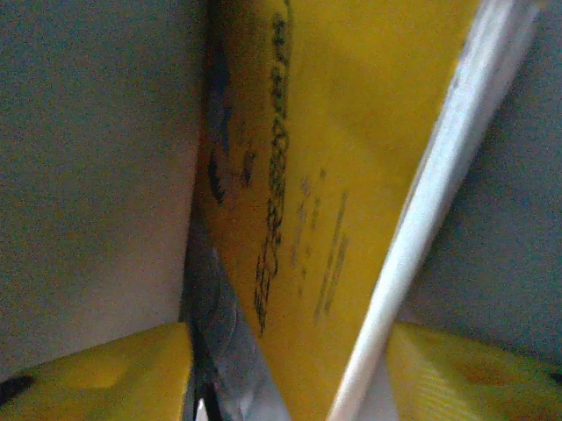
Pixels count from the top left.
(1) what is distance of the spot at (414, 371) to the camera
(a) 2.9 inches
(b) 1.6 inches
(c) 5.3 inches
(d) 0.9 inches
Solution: a
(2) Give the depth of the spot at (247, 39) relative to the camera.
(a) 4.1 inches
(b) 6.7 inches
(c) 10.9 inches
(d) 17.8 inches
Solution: a
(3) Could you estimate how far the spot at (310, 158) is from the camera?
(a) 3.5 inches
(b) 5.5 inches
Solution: a
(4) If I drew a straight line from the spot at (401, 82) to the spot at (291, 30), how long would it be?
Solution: 1.5 inches
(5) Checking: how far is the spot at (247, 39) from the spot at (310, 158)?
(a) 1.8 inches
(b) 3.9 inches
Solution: a
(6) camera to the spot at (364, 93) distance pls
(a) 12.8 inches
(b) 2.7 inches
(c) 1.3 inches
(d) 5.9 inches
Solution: b
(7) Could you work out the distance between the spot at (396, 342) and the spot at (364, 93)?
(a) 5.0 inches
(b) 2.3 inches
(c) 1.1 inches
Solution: b
